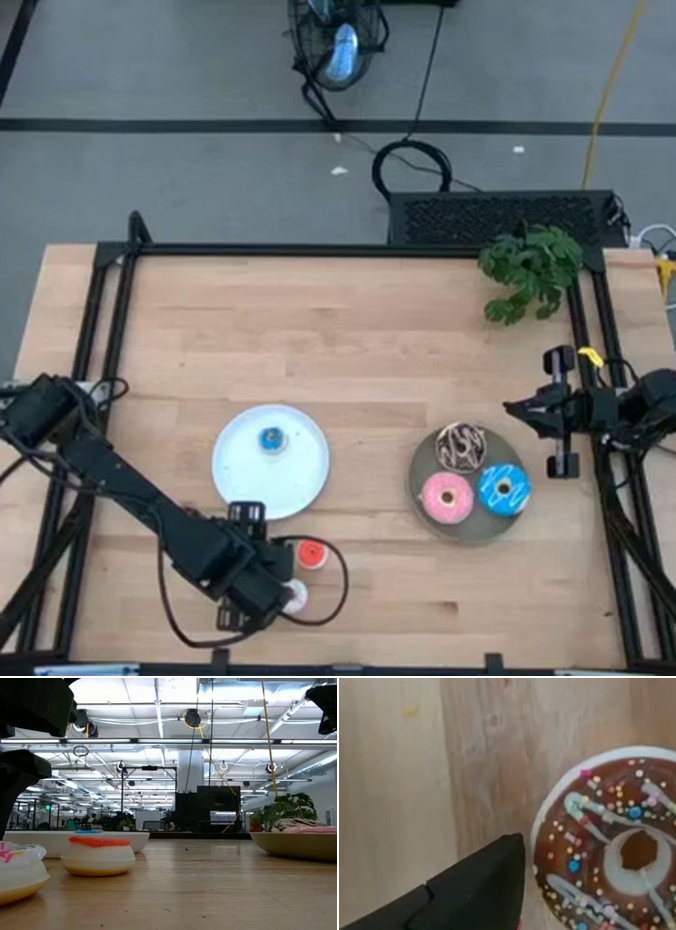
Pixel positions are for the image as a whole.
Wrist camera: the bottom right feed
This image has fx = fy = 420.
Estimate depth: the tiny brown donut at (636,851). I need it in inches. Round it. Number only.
4
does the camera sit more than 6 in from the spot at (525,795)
No
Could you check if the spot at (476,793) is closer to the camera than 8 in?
Yes
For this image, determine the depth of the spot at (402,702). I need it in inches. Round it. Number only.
4
